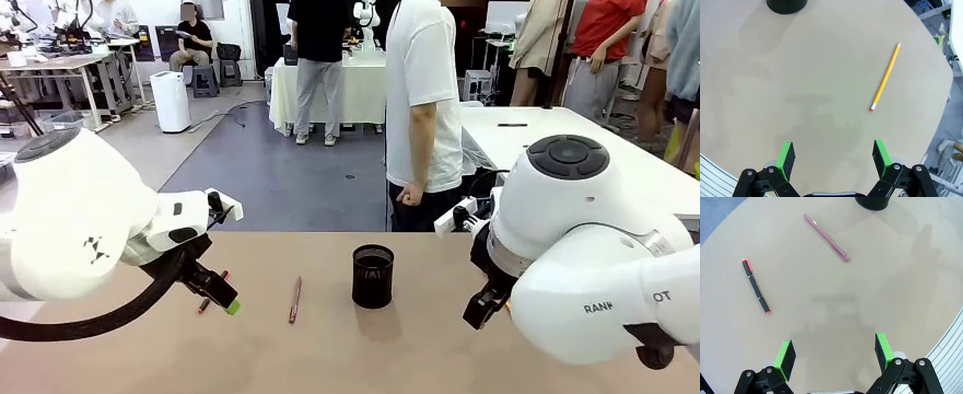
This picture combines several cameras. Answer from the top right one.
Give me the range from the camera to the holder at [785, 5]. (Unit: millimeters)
The distance between the lens and the holder at [785, 5] is 207 millimeters.

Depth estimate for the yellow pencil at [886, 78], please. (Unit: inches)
From the viewpoint of this photo, the yellow pencil at [886, 78] is 12.0 inches away.

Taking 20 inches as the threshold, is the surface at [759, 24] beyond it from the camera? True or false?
false

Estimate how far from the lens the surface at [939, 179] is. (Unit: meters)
The distance from the camera to the surface at [939, 179] is 1.293 meters.

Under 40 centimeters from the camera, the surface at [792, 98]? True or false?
true

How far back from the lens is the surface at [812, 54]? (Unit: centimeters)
Relative to the camera, the surface at [812, 54] sits at a depth of 25.9 centimeters.

